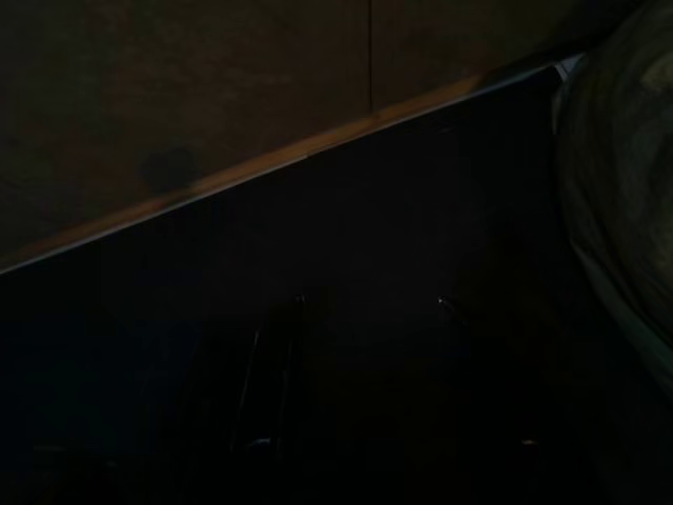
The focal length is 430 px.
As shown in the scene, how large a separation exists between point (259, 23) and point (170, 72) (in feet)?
0.374

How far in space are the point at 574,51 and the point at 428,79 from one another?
31.5 cm

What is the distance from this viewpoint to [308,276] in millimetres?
745

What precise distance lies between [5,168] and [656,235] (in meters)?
0.762

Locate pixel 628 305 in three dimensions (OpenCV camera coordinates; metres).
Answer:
(0.415, 0.090, 0.605)

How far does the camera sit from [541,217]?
29.20 inches

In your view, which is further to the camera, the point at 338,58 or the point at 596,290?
the point at 596,290

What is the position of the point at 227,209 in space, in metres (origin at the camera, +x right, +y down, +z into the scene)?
(-0.206, -0.062, 0.796)

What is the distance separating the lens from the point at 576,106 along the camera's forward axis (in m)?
0.573

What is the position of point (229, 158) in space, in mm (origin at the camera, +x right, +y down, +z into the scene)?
(-174, -136, 683)

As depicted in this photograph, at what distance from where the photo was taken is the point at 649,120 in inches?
16.82

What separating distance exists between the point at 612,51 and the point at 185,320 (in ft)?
2.420

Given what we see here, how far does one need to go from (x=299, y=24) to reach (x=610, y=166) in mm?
394

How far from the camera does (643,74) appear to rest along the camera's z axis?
0.438m

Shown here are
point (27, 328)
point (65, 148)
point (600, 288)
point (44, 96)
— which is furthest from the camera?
point (27, 328)

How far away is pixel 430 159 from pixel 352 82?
24.2cm

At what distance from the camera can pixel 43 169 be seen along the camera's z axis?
0.556 m

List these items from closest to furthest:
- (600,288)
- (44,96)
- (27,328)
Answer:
1. (44,96)
2. (600,288)
3. (27,328)

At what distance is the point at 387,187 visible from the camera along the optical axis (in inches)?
30.69

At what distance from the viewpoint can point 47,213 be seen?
2.131ft

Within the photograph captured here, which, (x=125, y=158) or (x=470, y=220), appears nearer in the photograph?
(x=125, y=158)

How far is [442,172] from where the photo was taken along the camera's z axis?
780mm

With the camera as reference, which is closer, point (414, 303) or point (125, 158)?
point (125, 158)
